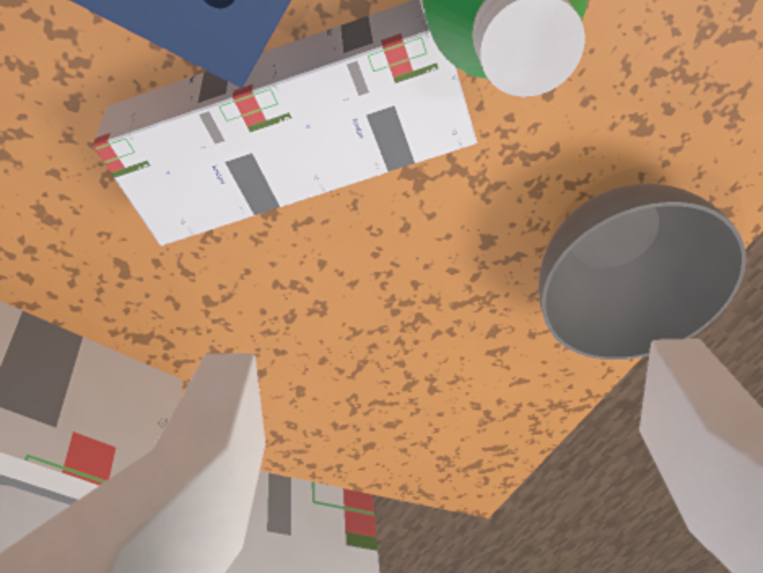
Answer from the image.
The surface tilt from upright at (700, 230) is 34°.
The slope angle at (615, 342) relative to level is 80°.
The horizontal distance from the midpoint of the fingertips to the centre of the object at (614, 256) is 0.192 m.
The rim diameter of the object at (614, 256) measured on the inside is 0.096 m.
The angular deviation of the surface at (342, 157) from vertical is 90°.
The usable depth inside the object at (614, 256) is 0.045 m.
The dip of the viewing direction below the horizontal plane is 49°.
